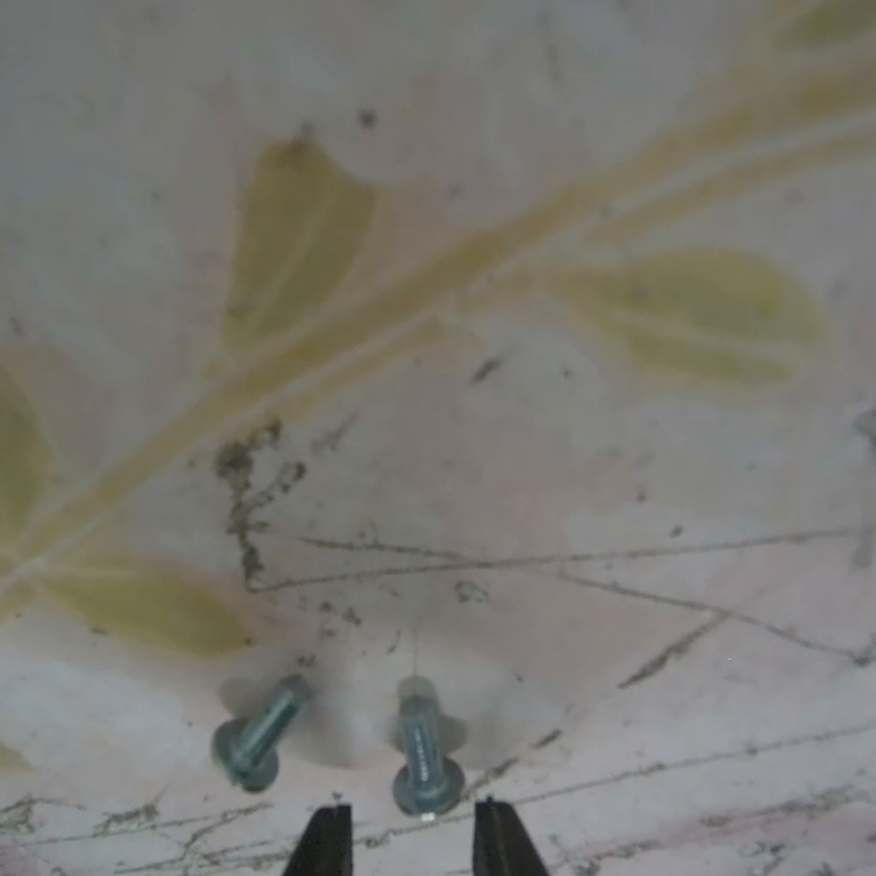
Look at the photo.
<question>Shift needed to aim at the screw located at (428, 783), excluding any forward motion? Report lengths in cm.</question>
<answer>0.2cm to the right, 0.9cm up</answer>
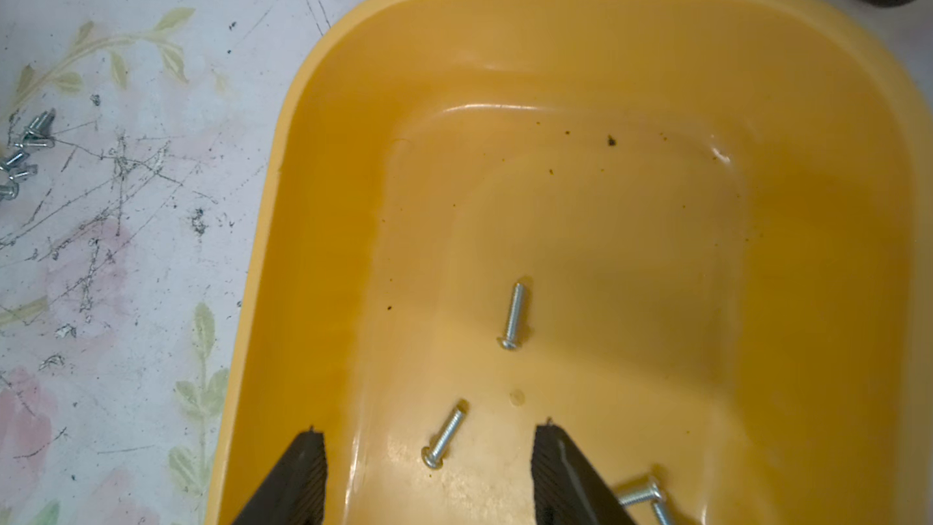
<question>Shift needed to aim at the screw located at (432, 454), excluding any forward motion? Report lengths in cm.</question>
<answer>0.3cm to the right, 7.3cm down</answer>
